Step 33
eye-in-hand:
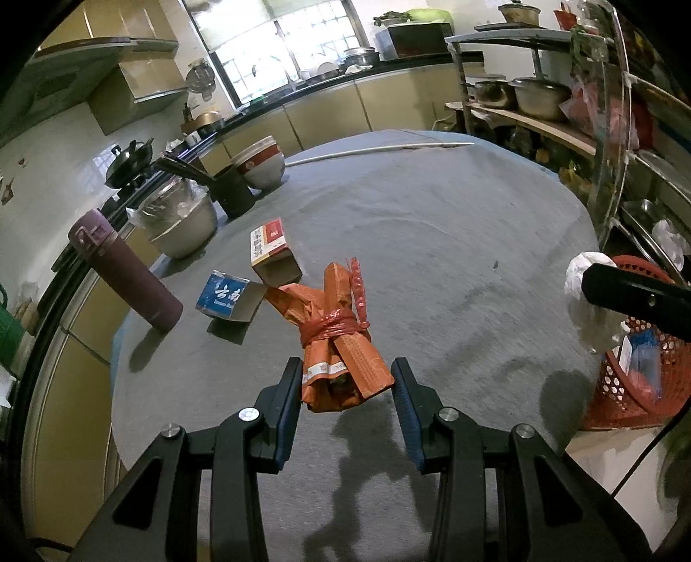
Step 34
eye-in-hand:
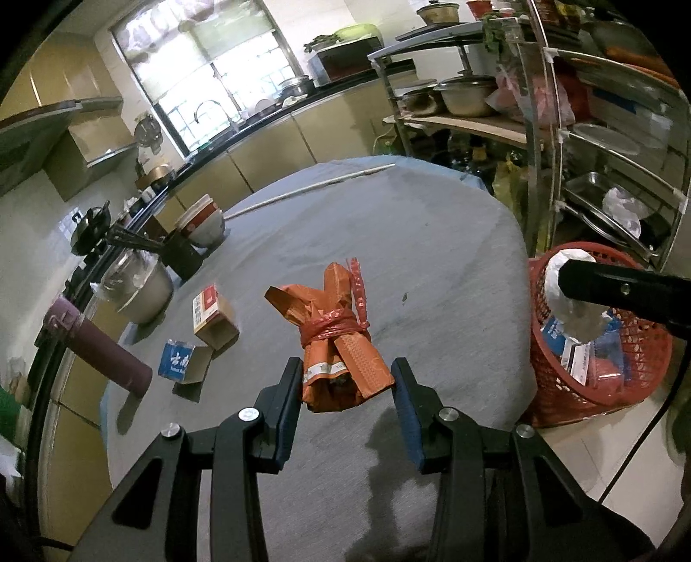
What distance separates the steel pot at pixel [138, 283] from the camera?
43.5 centimetres
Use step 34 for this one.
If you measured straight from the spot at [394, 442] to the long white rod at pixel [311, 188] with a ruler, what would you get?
53.5 centimetres
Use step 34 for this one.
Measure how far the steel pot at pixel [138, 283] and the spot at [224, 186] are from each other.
119.6 centimetres
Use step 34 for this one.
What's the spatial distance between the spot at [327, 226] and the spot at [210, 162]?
134.2 centimetres
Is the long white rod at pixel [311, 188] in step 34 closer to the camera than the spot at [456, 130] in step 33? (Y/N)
Y
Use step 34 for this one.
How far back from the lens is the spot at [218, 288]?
44.1 centimetres
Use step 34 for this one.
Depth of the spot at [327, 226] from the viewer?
42.4 centimetres
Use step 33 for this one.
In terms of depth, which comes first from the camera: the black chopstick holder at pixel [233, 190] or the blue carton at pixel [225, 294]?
the blue carton
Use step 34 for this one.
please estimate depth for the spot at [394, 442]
18.2 centimetres
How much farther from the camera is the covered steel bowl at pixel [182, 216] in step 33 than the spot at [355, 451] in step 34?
24.1 centimetres
